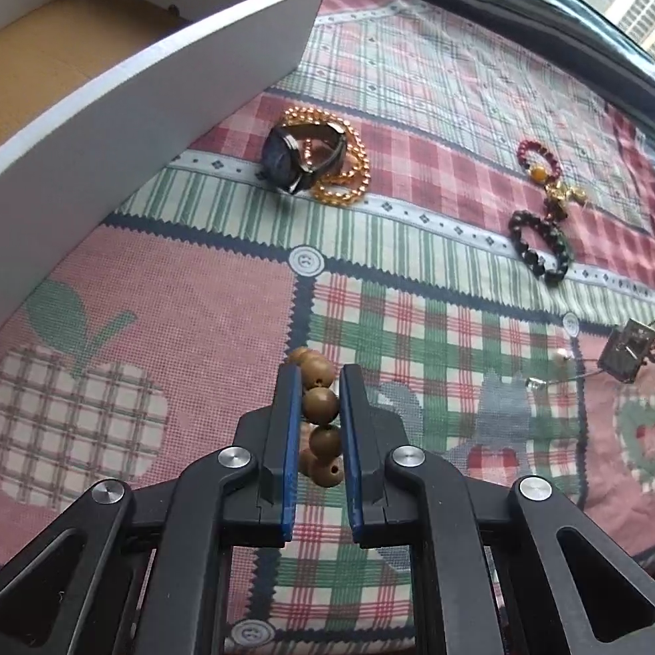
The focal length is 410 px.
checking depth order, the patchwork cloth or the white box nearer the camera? The white box
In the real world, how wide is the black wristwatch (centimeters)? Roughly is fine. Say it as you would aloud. Six centimetres
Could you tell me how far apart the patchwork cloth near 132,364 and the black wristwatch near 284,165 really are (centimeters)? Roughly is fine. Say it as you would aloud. Sixteen centimetres
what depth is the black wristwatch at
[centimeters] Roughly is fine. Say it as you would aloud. Twenty-seven centimetres
